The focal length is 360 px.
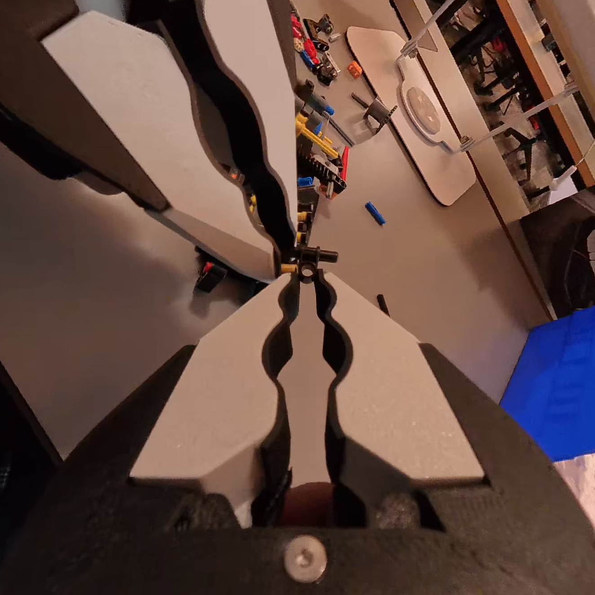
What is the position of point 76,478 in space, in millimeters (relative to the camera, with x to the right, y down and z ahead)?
(-38, 32, 63)

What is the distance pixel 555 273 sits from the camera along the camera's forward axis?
0.560 meters

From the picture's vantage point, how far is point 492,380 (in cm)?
36.4

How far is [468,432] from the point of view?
70 millimetres

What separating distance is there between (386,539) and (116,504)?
43mm

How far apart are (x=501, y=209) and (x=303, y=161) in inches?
17.10

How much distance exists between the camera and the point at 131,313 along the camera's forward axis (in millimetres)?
169

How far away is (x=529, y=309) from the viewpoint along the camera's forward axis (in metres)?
0.495

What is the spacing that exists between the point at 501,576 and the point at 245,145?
0.415 ft

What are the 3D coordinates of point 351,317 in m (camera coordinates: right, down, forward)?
(0.016, 0.006, 0.104)

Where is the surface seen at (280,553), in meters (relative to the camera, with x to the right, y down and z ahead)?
(-0.002, 0.036, 0.049)

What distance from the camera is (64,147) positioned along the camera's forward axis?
7.9 centimetres

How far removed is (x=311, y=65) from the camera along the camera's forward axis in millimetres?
330

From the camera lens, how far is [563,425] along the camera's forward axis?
26.8 cm

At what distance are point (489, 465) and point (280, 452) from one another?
4.0 cm

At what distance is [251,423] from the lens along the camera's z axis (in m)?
0.072

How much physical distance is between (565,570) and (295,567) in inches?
1.53
